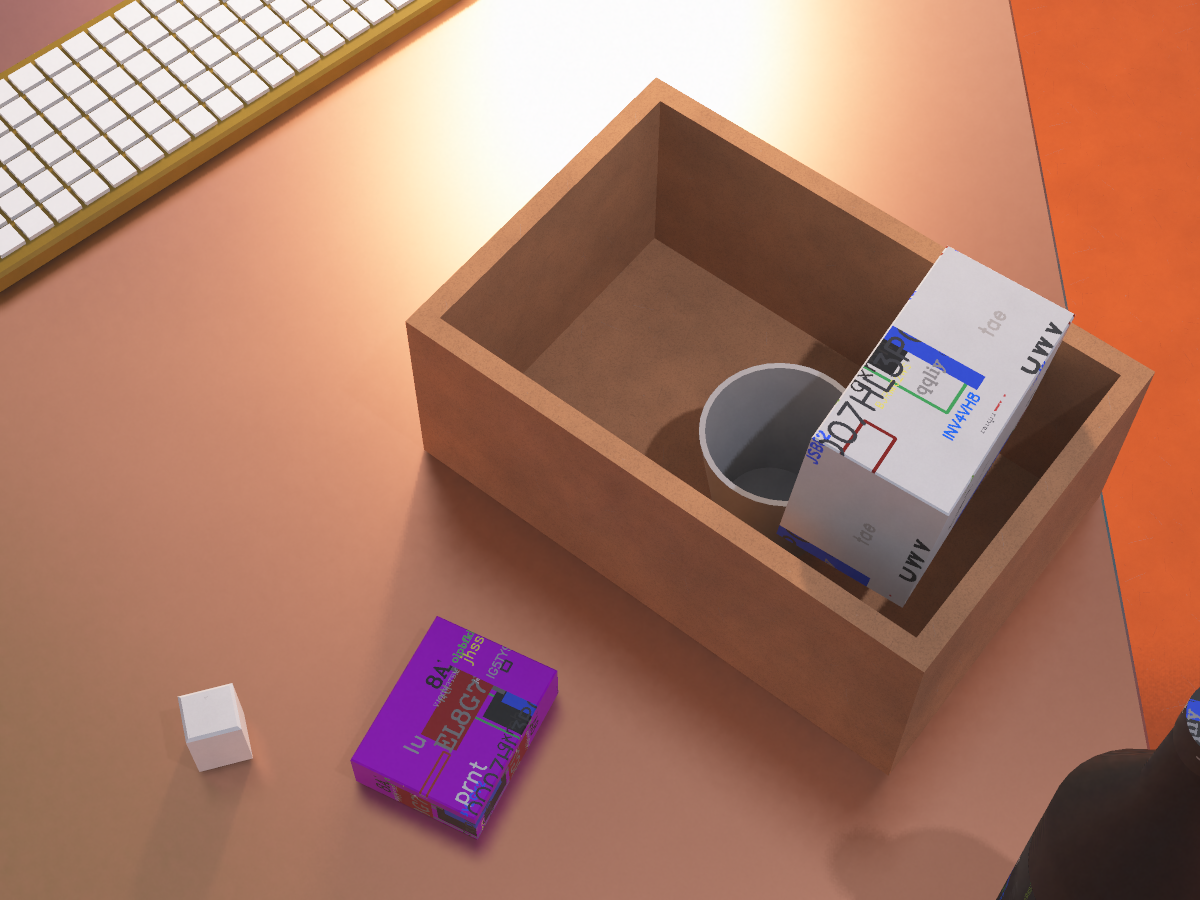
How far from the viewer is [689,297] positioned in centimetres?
109.1

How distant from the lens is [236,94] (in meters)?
1.153

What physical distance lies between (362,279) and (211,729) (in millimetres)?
298

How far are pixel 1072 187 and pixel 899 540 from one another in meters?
1.159

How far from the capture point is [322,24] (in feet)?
3.867

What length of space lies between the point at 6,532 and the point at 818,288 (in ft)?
1.470

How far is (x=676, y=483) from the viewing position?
35.13 inches

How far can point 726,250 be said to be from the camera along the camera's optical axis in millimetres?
1072

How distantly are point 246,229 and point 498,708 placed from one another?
34.9 cm

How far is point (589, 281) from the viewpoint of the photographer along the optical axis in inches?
42.08

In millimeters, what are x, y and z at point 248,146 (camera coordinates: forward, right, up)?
(1151, -209, 180)

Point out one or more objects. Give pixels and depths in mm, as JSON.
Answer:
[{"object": "block", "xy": [215, 727], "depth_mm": 916}]

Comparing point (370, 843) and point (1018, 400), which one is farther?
point (370, 843)

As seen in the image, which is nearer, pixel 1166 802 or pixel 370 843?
pixel 1166 802

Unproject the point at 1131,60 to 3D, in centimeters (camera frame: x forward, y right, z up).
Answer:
(201.5, 55.3, 40.5)

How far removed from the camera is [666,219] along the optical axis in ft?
3.575

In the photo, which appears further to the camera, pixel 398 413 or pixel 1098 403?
pixel 398 413

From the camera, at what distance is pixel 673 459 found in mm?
1035
